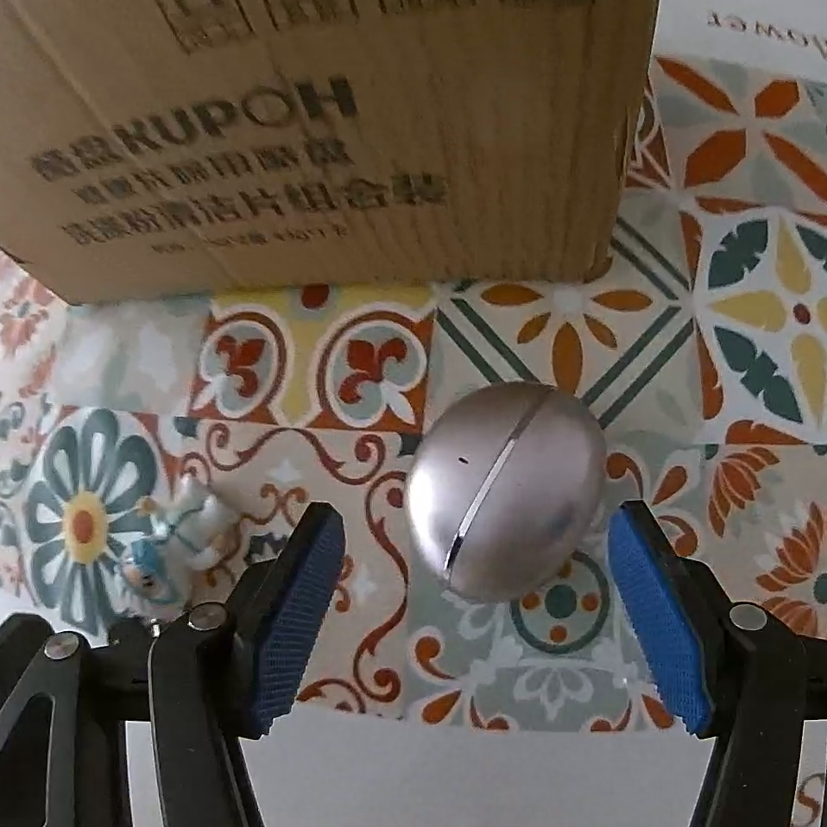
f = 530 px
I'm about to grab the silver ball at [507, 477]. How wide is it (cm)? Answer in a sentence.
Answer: From the image, the width of the silver ball at [507, 477] is estimated at 4.9 cm.
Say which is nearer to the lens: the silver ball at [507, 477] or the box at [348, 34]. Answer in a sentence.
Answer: Of the silver ball at [507, 477] and the box at [348, 34], nearest the camera position is the box.
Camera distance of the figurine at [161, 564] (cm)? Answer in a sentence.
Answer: The camera sees the figurine at [161, 564] at a depth of 13.7 cm.
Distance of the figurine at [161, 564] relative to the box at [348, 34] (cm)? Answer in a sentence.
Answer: distance from the box at [348, 34] to the figurine at [161, 564] is roughly 15.2 cm
